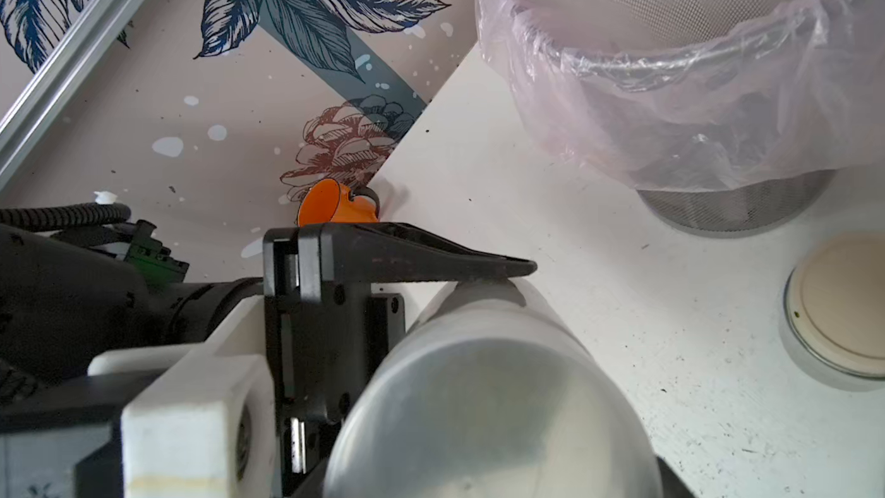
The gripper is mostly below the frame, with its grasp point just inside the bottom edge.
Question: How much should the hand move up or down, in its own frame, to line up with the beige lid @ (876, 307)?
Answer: 6.0 centimetres down

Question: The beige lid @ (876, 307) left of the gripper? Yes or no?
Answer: no

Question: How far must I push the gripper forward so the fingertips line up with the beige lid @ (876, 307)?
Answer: 14.6 centimetres

